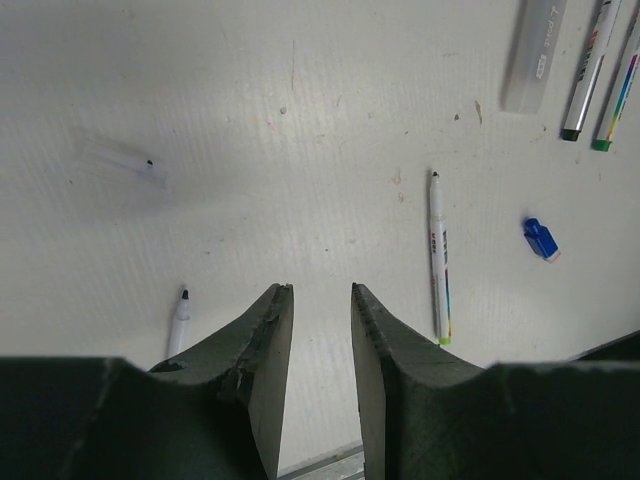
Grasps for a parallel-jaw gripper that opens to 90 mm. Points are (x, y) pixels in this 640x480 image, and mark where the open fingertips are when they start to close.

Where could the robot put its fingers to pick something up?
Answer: [[418, 268], [457, 255]]

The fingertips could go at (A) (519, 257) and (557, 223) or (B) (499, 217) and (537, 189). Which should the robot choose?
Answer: A

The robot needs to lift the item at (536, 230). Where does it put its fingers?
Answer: [[519, 252], [553, 221]]

